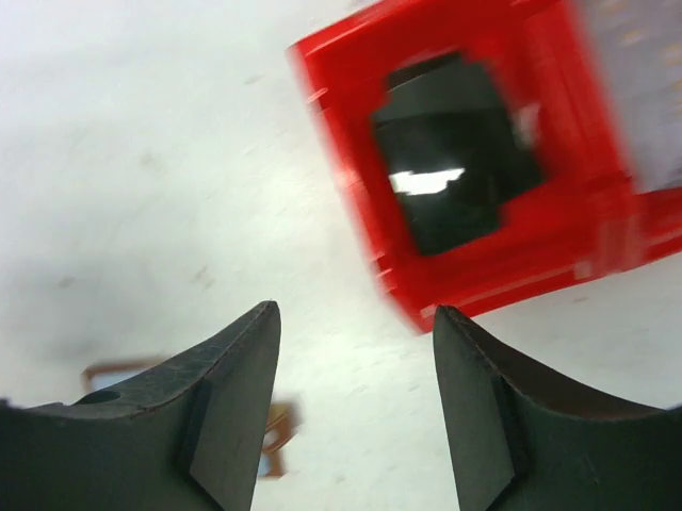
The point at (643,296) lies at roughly 285 millimeters from the camera.
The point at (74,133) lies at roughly 375 millimeters from the camera.
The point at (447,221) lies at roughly 297 millimeters from the camera.
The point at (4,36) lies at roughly 379 millimeters from the camera.
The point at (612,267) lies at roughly 250 millimeters from the camera.
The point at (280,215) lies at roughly 340 millimeters from the camera.
